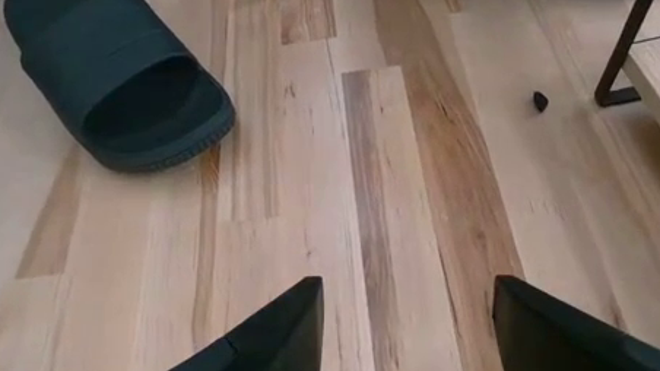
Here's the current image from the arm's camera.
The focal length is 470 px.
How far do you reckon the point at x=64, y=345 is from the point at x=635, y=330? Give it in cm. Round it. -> 31 centimetres.
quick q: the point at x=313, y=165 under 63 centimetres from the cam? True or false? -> True.
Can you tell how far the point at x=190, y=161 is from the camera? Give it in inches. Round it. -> 13 inches.
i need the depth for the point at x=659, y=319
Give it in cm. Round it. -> 23 centimetres.
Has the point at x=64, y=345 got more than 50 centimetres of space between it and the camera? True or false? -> False.
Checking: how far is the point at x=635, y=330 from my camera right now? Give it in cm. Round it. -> 23 centimetres.
